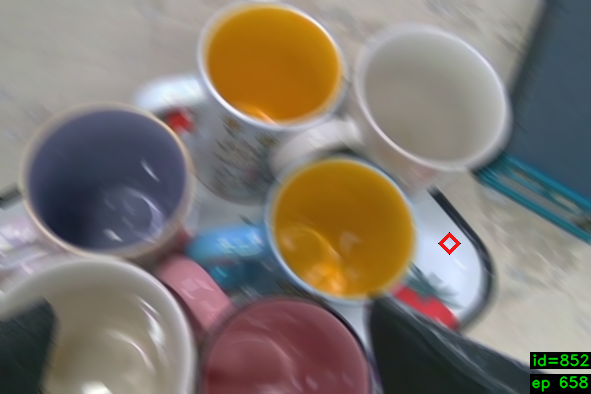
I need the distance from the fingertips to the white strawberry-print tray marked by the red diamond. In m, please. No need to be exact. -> 0.31 m.
